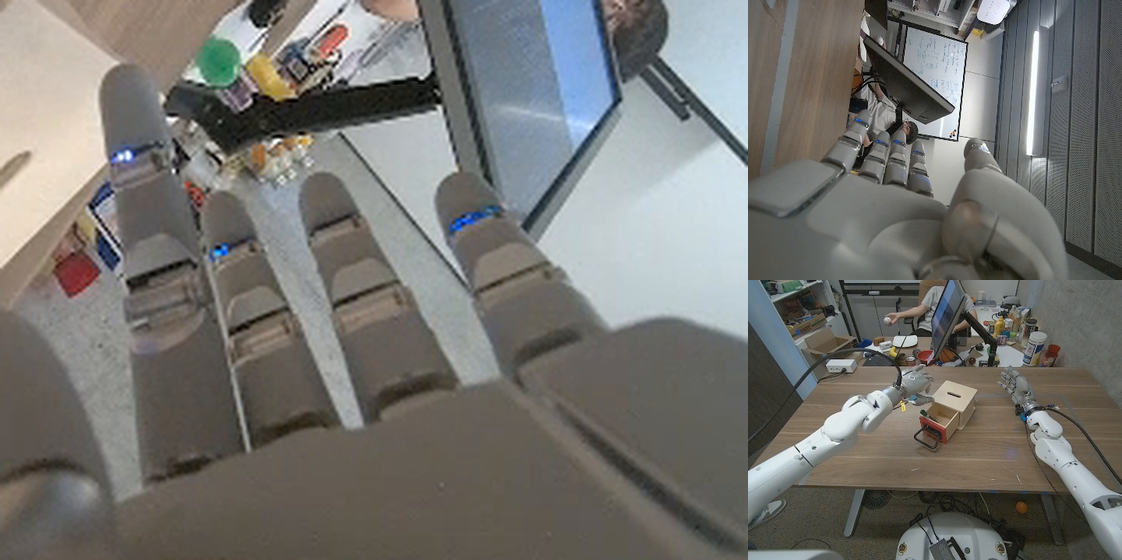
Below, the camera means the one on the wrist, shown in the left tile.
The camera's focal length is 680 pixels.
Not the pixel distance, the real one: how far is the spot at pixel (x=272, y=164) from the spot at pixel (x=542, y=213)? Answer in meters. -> 0.793 meters
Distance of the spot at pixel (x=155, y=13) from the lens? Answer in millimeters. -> 473 millimeters
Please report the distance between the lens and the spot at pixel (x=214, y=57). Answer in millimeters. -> 1030 millimeters
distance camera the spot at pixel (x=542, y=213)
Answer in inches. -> 31.7 inches
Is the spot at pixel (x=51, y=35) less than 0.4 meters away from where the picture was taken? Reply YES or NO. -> YES
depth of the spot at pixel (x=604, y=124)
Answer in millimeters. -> 1151 millimeters
